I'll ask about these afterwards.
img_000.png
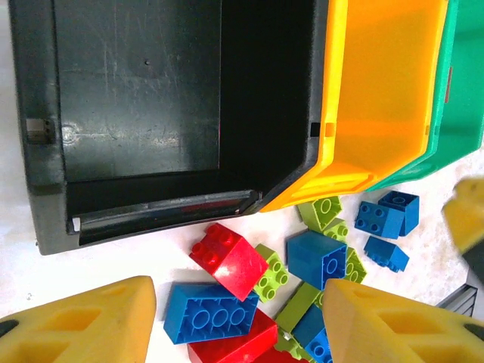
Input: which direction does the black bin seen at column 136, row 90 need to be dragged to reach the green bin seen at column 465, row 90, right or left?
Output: Right.
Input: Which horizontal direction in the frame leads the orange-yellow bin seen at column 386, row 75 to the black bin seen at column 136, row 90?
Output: Left.
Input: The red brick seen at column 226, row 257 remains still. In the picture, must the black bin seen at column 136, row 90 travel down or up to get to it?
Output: Down.
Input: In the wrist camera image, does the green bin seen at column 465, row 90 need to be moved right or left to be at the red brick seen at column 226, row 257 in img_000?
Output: Left.
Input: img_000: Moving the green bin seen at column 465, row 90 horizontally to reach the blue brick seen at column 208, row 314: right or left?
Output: Left.
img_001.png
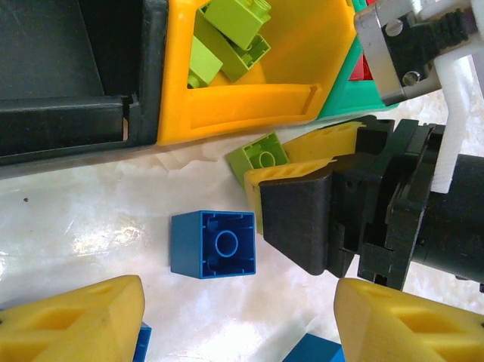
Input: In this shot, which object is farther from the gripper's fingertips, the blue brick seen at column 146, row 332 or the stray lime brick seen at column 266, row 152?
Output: The stray lime brick.
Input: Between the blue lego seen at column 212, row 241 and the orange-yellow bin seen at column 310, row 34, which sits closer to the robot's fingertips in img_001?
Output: The blue lego.
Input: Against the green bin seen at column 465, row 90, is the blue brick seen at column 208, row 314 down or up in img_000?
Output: Down.
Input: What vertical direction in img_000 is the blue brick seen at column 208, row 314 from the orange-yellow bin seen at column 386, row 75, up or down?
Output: Down.
